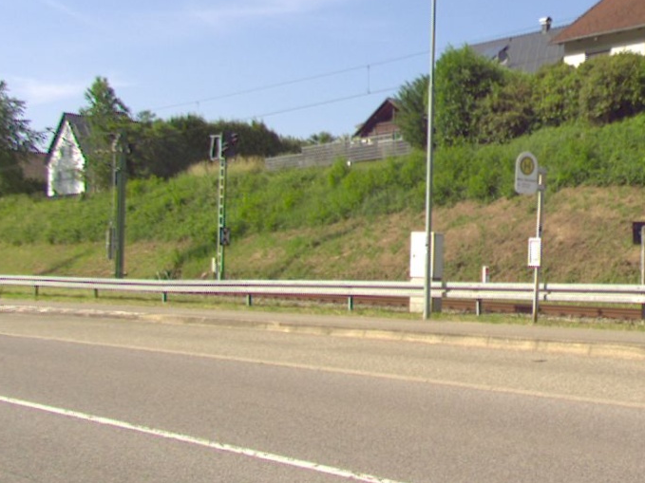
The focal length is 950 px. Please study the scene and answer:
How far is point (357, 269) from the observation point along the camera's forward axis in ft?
125

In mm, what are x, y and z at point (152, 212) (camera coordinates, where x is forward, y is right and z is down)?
(63750, -10450, -1801)

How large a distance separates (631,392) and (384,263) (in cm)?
2734

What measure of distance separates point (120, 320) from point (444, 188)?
60.1 ft

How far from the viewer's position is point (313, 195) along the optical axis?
51.0 meters

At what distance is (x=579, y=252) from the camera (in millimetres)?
28785

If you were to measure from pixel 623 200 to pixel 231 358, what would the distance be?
1901 centimetres

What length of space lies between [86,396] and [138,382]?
4.21 ft

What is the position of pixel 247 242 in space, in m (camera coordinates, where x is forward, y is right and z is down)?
(51.29, -3.71, 0.03)

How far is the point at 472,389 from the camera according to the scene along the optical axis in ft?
33.8

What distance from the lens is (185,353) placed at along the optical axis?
1571 cm

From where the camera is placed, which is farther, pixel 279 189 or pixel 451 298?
pixel 279 189

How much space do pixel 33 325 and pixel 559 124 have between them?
23.9 meters

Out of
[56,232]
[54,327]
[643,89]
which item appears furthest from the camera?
[56,232]

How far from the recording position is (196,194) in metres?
63.2

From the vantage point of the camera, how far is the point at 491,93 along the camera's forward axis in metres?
41.7

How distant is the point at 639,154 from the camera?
107 feet

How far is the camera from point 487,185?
3652cm

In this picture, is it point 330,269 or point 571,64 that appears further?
point 571,64

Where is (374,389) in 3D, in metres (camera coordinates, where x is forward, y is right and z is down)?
(10.83, 0.62, 1.63)

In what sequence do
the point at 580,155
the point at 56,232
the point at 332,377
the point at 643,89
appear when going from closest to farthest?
1. the point at 332,377
2. the point at 580,155
3. the point at 643,89
4. the point at 56,232

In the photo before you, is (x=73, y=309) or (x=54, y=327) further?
(x=73, y=309)

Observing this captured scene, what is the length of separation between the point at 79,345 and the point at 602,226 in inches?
682
